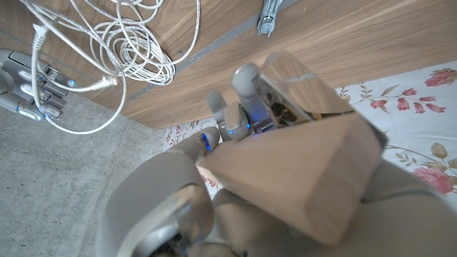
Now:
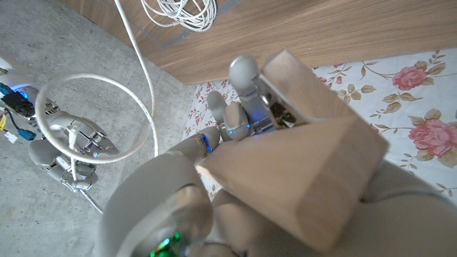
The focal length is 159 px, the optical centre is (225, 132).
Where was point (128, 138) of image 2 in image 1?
[91, 195]
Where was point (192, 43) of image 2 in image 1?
[157, 94]
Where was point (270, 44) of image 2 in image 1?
[225, 90]
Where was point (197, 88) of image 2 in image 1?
[167, 132]
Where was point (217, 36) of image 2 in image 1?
[179, 87]
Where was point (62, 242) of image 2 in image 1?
out of view
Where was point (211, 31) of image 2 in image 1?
[173, 83]
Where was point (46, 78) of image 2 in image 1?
out of view
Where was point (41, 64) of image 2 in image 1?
out of view
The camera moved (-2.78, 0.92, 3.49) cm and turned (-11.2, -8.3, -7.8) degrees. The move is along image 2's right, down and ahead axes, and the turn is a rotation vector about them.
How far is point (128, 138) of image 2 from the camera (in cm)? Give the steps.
In image 1: (91, 195)
Lens distortion: small, but non-square pixels can throw off triangulation
Depth by eye ≈ 81.2 cm
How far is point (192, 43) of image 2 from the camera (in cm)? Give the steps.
In image 1: (157, 94)
Lens distortion: small, but non-square pixels can throw off triangulation
Depth by eye ≈ 56.9 cm
